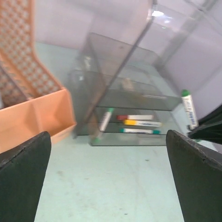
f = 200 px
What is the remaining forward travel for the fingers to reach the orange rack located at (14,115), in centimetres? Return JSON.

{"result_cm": 13.2}

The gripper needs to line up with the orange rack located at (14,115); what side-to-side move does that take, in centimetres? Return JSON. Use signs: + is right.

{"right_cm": -16.3}

